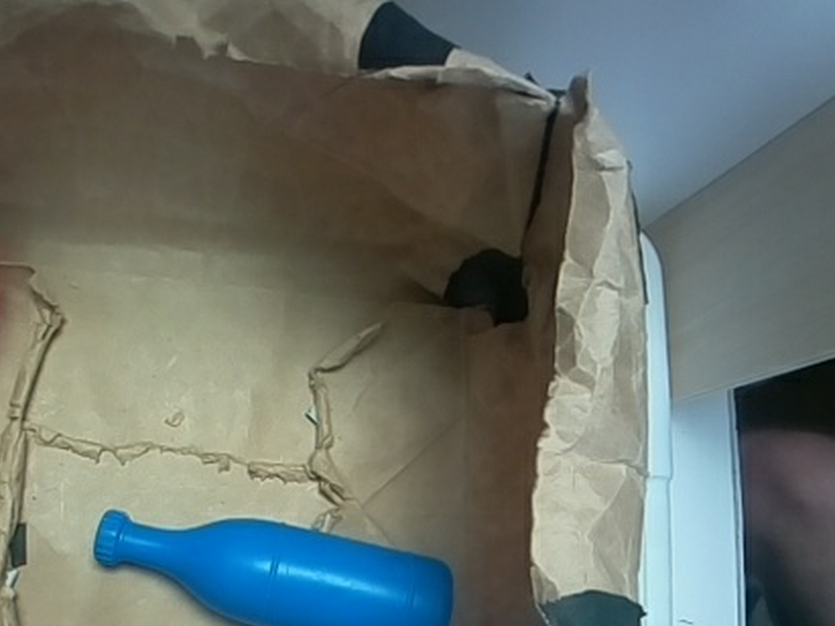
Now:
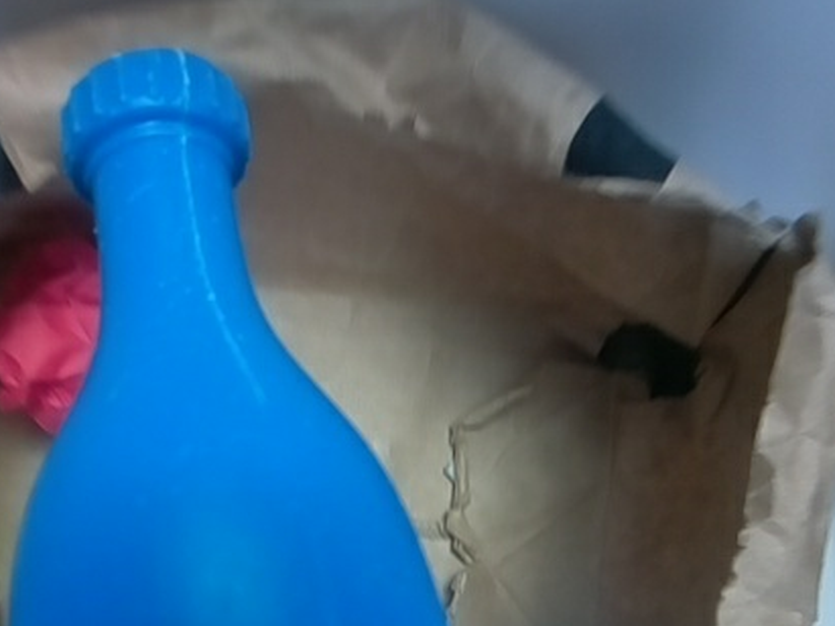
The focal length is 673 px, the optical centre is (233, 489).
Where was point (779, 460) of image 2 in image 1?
[577, 311]
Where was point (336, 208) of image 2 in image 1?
[176, 158]
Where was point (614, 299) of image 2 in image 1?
[440, 221]
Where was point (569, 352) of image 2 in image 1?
[418, 294]
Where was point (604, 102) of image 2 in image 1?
[391, 4]
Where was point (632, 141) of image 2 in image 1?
[416, 28]
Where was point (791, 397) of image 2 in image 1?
[583, 251]
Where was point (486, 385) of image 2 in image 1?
[340, 328]
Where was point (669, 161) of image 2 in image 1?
[451, 44]
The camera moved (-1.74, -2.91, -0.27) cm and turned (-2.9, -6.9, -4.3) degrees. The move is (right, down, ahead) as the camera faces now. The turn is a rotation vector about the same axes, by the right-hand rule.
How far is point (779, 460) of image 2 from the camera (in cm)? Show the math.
Same point in image 1: (577, 311)
Lens distortion: too large to triangulate
Estimated depth: about 11.8 cm
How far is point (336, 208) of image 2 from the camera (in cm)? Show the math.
Same point in image 1: (176, 158)
Lens distortion: small
Without the rotation = (176, 158) rotated by (2.9, 6.9, 4.3) degrees = (284, 114)
Shift in y = 114 - 208 = -94 px
Pixels from centre = 114 - 489 = -375 px
Depth = (focal length * move down - pixels from centre * move ahead) / shift = (673 * (-2.91) - (-375) * (-0.27)) / (-94) = (-1958.43 - 101.25) / (-94) = -2059.68 / (-94) = 21.9 cm
